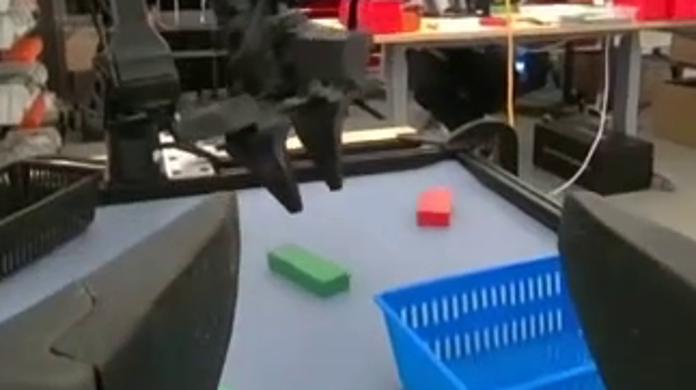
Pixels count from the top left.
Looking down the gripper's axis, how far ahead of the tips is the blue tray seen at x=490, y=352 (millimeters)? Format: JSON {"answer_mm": 253}
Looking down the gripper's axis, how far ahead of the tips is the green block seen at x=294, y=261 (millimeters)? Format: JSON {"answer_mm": 366}
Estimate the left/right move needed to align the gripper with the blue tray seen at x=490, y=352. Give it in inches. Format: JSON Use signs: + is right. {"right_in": 3.4}
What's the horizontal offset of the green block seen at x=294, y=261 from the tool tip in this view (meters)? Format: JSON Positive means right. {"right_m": -0.042}
